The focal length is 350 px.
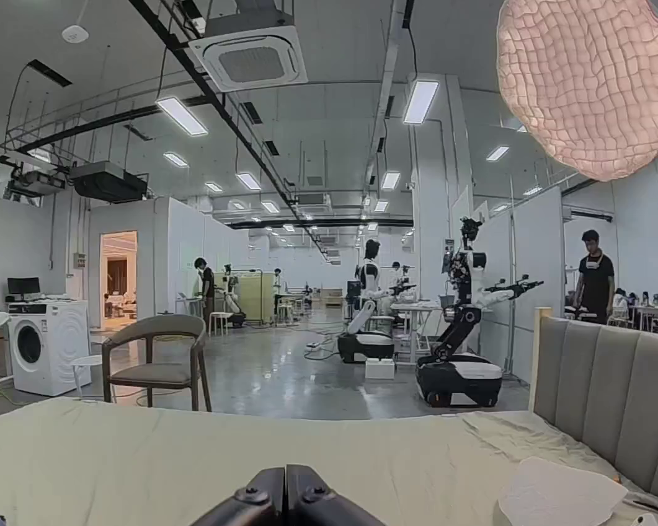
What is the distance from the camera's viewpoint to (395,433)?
1.01m

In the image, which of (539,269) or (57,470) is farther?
(539,269)

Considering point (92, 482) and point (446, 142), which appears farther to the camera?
point (446, 142)

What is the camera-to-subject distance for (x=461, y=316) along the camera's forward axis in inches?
109.66

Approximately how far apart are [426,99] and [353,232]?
14.648 ft

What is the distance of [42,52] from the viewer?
427.0 centimetres

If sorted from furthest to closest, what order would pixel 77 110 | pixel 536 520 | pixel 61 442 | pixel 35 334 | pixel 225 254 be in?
pixel 225 254 → pixel 77 110 → pixel 35 334 → pixel 61 442 → pixel 536 520

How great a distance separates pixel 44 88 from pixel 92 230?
12.158ft

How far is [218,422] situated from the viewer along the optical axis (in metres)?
1.06

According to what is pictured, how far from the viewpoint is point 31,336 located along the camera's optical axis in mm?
2352

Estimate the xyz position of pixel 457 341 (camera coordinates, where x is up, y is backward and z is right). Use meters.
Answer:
(-0.623, -2.771, 1.078)

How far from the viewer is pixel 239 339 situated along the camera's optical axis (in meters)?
6.39

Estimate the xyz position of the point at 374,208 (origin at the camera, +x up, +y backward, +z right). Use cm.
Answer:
(134.3, -858.3, 111.0)

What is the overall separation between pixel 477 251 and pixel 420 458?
7.730ft

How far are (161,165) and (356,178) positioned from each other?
5043 millimetres

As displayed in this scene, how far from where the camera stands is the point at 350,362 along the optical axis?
14.180 feet

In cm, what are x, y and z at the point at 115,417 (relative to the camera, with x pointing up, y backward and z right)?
(-53.5, -101.1, -75.8)

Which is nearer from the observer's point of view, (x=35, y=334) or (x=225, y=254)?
(x=35, y=334)

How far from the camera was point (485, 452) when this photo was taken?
0.82 m

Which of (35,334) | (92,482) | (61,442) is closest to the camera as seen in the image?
(92,482)

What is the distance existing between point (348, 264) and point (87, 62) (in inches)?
281.41

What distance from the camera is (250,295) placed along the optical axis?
25.553 feet

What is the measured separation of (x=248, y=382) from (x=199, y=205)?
6482mm
